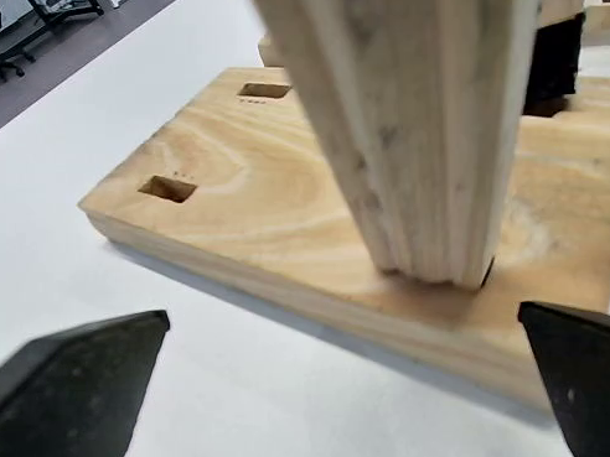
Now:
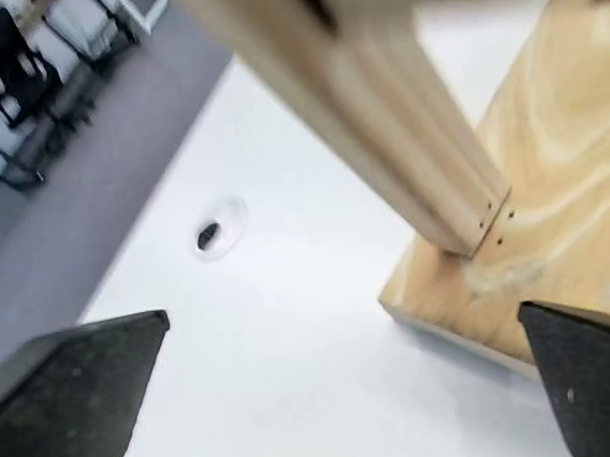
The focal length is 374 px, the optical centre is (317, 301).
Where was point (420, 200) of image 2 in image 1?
moved
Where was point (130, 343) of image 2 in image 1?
on the gripper
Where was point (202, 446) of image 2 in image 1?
out of view
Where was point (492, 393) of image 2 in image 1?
out of view
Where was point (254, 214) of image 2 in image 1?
[4, 228]
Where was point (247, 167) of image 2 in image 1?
[30, 175]
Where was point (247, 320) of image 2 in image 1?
out of view
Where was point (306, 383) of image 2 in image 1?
out of view
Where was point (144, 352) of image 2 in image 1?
on the gripper
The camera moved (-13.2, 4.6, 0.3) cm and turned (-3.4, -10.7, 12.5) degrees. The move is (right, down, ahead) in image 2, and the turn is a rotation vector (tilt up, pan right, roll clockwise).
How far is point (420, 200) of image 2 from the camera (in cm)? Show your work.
In image 1: it moved, so can't triangulate
Depth ≈ 13.3 cm
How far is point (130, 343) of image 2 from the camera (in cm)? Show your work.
In image 1: it moves with the camera, so can't triangulate
Depth ≈ 7.9 cm
